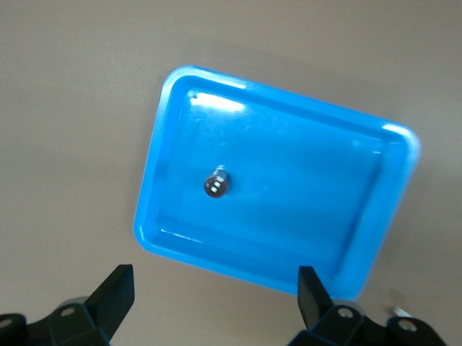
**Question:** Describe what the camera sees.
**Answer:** A shallow blue rectangular tray with rounded corners sits at an angle on a plain greyish-beige surface. A small shiny metallic object lies inside it, left of the centre. Two black gripper fingers reach in from the bottom of the view.

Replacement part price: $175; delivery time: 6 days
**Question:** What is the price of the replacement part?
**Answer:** $175

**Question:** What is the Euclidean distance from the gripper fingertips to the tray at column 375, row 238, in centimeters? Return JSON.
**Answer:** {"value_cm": 29.2}

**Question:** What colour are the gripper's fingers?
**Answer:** Black

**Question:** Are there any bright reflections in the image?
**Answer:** Yes, glare on the shiny plastic

